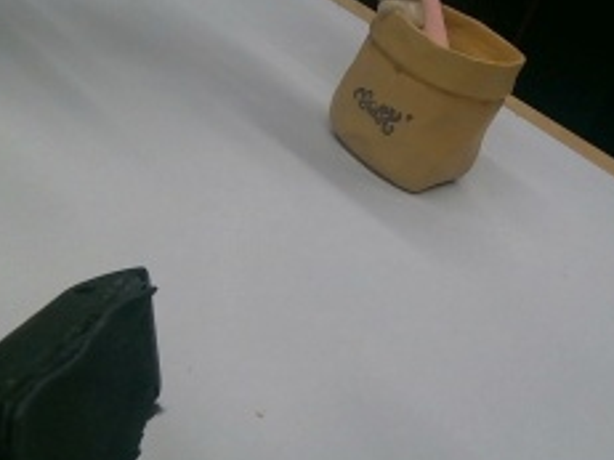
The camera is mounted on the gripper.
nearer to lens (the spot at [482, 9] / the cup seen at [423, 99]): The cup seen at [423, 99].
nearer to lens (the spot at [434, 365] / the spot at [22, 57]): The spot at [434, 365].
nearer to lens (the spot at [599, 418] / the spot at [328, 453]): The spot at [328, 453].
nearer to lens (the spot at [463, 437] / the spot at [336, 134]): The spot at [463, 437].
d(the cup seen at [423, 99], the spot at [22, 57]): 20cm.
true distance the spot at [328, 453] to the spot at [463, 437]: 5cm.
